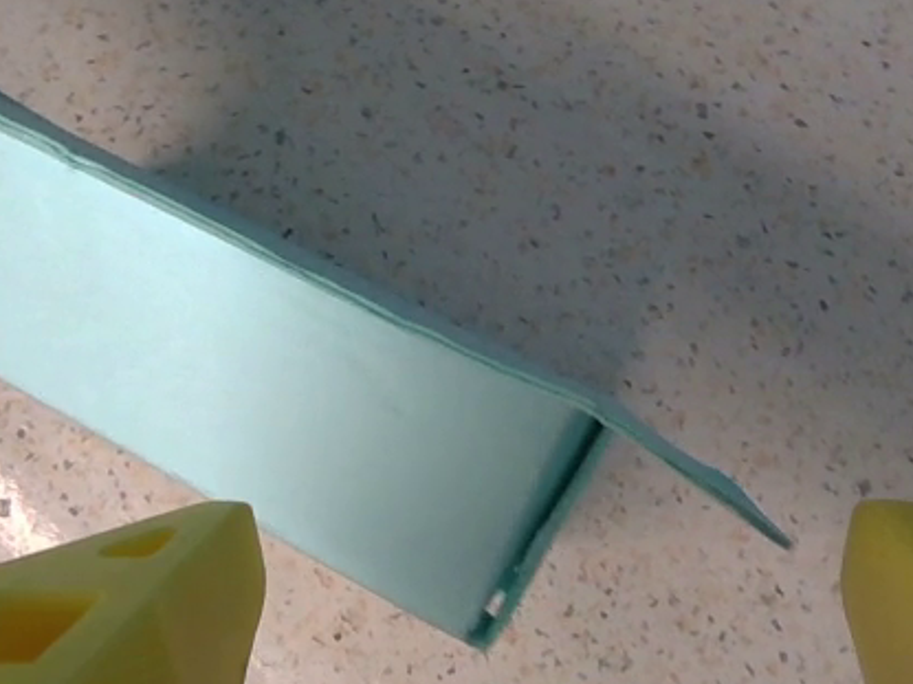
Q: If the gripper moves 2 cm in the direction it points, is it still short of the pale blue die-cut paper box @ (405,451), or not?
[A] No [B] Yes
A: [B] Yes
Q: left or right of the gripper, the pale blue die-cut paper box @ (405,451)?
[A] left [B] right
A: [A] left
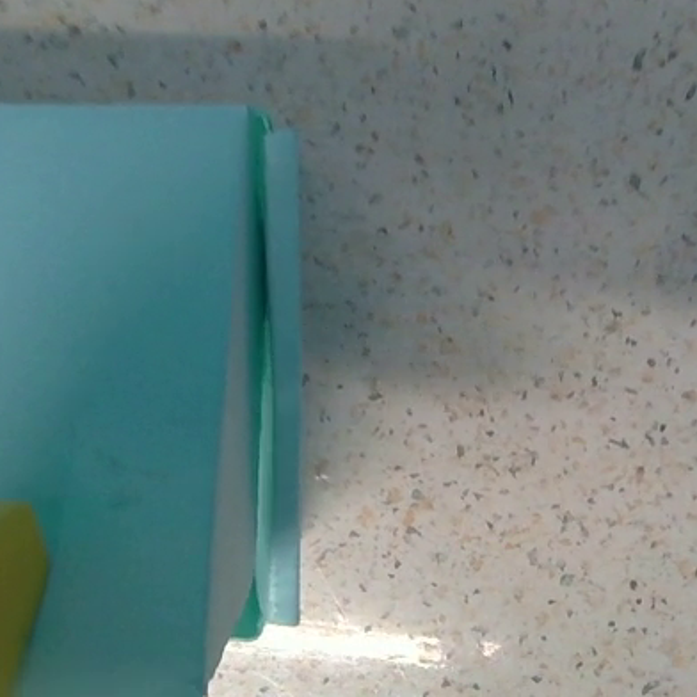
Q: If the gripper moves 7 cm in the direction it points, is it still short of the pale blue die-cut paper box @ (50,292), or not?
[A] No [B] Yes
A: [A] No
Q: left or right of the gripper, the pale blue die-cut paper box?
[A] left [B] right
A: [A] left
